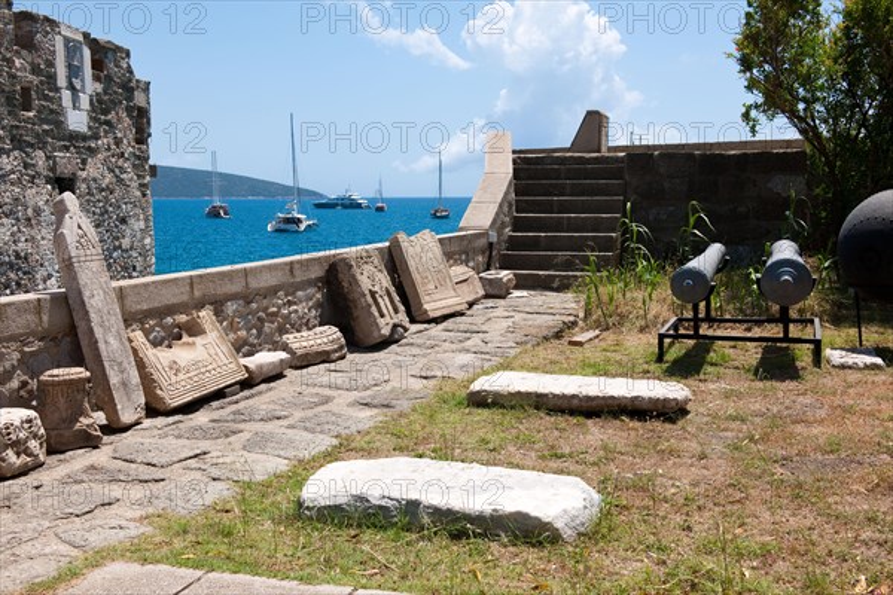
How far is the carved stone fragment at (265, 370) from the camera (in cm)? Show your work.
Opposite edges: (245, 372), (290, 356)
Real size ≈ 35.2 cm
Apparent size = sqrt((290 - 245)^2 + (372 - 356)^2) = 48 px
Focal length ≈ 890 px
Distance from the camera = focal length * real size / apparent size = 890 * 35.2 / 48 = 652.7 cm
